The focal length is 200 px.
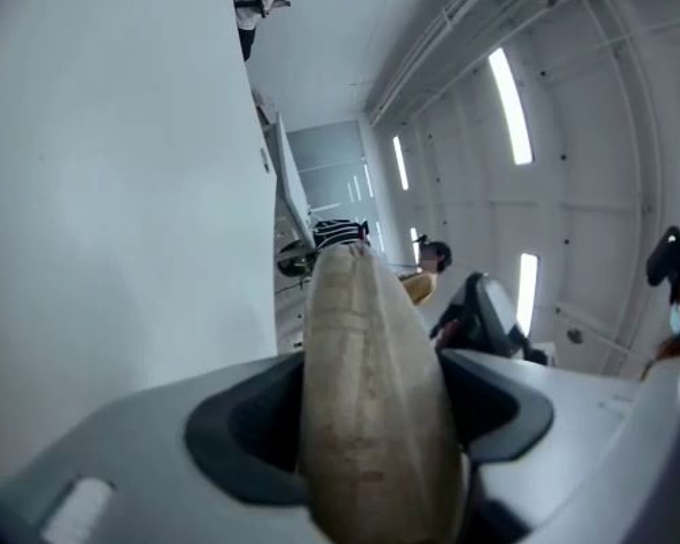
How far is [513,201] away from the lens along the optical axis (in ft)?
7.162

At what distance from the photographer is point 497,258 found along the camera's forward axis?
9.428 ft

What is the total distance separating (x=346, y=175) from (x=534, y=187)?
3707mm

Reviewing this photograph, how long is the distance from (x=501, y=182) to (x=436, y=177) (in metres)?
1.822

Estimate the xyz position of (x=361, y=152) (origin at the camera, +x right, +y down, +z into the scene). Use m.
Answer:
(0.459, -2.806, 4.308)

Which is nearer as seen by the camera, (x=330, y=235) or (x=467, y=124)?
(x=330, y=235)

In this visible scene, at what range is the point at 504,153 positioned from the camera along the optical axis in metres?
2.033

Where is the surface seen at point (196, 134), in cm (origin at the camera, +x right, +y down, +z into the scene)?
(-15.5, -13.7, 16.7)

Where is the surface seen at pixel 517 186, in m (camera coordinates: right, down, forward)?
(2.391, -1.131, 2.009)

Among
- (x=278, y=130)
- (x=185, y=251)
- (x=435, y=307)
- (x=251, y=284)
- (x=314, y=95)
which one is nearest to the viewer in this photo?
(x=185, y=251)

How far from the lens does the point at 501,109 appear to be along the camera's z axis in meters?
1.725

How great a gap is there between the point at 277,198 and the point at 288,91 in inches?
135.84

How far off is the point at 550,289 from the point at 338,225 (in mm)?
2843

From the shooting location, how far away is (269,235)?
0.383m

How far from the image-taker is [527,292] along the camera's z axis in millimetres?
1586

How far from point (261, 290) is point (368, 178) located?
4807 mm

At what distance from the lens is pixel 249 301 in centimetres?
23.9

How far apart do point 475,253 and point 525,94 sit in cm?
281.1

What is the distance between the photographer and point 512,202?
2211mm

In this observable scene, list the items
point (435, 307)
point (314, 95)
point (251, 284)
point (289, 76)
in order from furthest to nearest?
point (435, 307), point (314, 95), point (289, 76), point (251, 284)

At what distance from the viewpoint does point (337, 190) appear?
176.05 inches

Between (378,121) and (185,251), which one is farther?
(378,121)

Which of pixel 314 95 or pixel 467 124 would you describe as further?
pixel 314 95
